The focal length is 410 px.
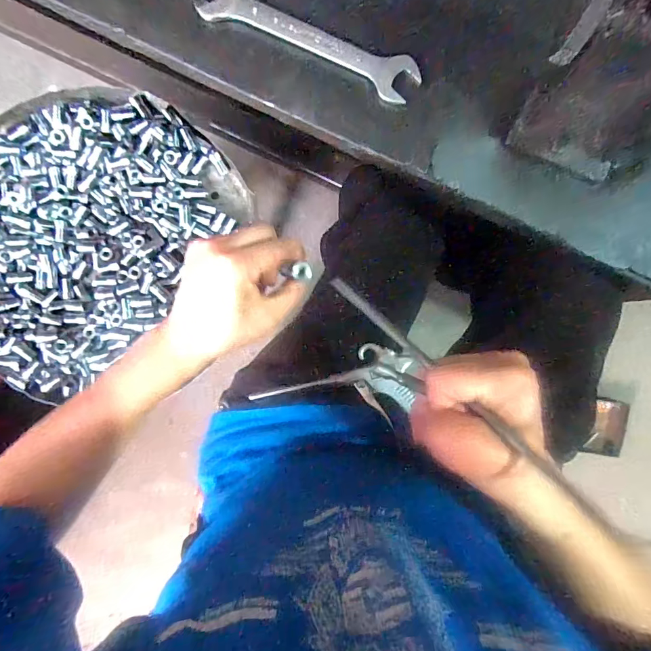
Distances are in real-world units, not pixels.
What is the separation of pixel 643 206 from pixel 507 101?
0.136 meters

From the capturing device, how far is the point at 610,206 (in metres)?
0.318

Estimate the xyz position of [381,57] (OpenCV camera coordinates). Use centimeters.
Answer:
(4.2, -20.2, 31.4)

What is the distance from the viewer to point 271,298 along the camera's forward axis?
302mm

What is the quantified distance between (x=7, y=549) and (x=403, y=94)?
1.303ft

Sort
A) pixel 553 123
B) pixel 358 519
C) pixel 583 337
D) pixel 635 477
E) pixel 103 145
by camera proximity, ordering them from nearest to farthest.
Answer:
pixel 358 519 < pixel 553 123 < pixel 583 337 < pixel 103 145 < pixel 635 477

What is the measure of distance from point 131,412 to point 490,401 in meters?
0.240

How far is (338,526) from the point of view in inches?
10.85

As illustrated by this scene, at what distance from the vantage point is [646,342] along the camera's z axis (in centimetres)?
131.8

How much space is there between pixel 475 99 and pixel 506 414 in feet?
0.798

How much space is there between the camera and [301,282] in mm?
315

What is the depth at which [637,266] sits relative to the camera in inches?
12.90

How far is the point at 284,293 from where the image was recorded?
31.0cm

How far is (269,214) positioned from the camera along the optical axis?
865mm

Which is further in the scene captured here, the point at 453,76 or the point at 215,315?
the point at 453,76

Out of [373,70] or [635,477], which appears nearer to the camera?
[373,70]

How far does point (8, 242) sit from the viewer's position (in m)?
0.525

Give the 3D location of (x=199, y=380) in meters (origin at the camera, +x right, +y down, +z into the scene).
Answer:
(-0.289, 0.128, 0.943)

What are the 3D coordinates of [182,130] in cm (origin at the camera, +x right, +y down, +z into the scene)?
(-17.4, -23.7, 50.9)

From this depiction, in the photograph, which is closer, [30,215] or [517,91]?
[517,91]

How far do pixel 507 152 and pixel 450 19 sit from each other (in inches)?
4.26

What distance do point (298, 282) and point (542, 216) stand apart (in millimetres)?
203

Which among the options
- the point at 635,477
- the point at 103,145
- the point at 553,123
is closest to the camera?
the point at 553,123
